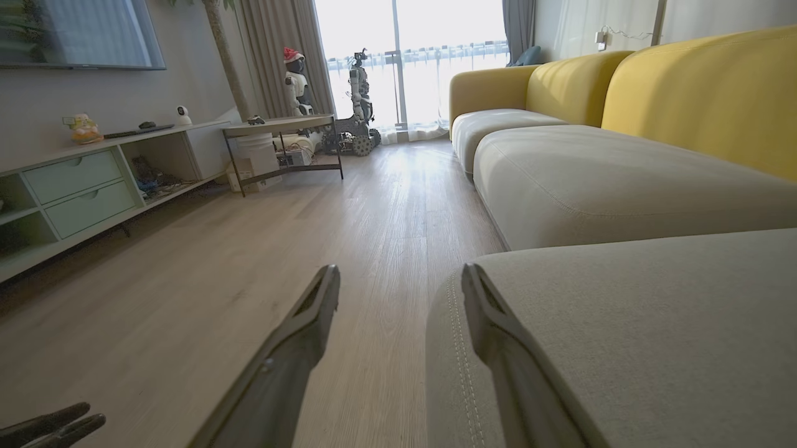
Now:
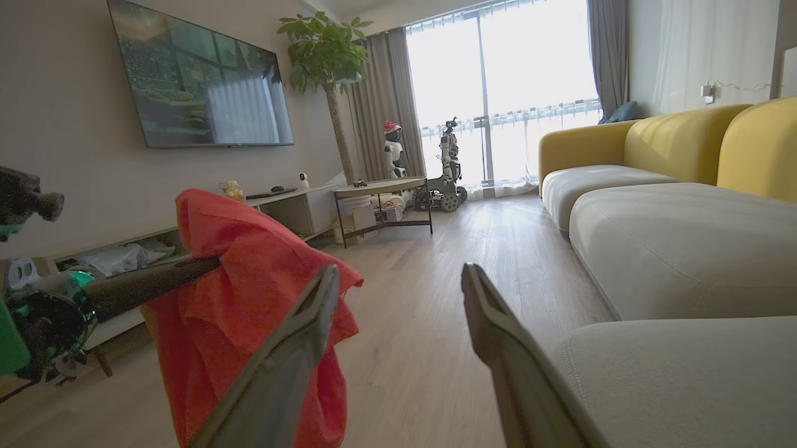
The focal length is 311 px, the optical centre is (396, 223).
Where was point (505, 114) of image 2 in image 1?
[418, 51]
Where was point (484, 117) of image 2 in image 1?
[396, 52]
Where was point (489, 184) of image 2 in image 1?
[403, 127]
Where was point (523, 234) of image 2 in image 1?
[433, 178]
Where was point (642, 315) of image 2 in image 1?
[530, 248]
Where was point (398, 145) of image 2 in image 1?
[302, 78]
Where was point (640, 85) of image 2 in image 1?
[544, 29]
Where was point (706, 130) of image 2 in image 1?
[596, 75]
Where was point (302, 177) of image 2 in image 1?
[181, 111]
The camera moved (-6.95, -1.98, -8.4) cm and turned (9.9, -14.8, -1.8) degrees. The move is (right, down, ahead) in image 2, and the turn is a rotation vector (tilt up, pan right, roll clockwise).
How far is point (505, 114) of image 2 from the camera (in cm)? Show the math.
Match in image 1: (418, 51)
Lens distortion: small
Without the rotation = (418, 51) rotated by (-9.9, 14.8, 1.8) degrees = (502, 111)
Shift in x = 502 - 505 = -3 px, too small to triangulate
Estimated depth ≈ 373.8 cm
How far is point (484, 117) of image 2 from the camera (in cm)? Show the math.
Match in image 1: (396, 52)
Lens distortion: small
Without the rotation = (396, 52) rotated by (-9.9, 14.8, 1.8) degrees = (480, 113)
Shift in x = 480 - 484 = -4 px, too small to triangulate
Estimated depth ≈ 381.5 cm
